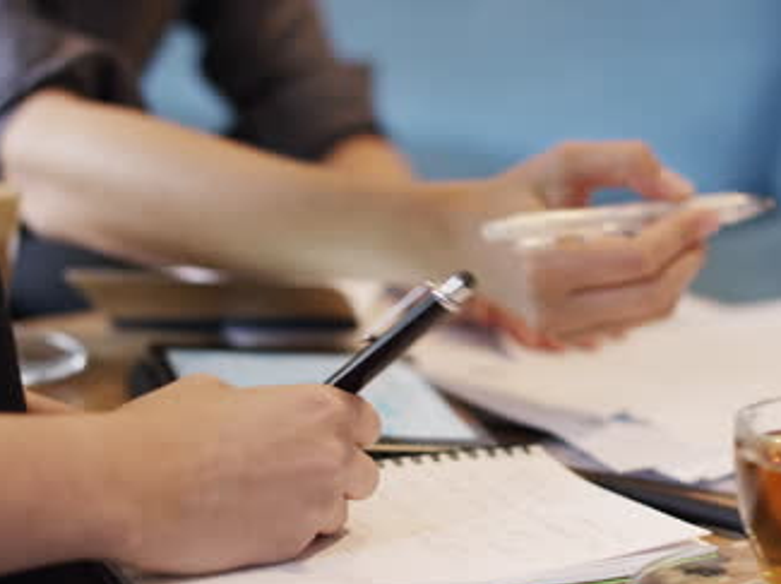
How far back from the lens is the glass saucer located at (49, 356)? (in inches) 43.6in.
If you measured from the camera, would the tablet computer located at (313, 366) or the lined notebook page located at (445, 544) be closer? The lined notebook page is in front.
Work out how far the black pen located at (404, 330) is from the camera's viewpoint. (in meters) Somewhere near 0.801m.
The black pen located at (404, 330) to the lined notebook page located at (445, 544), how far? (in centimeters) Roughly 8.7cm.
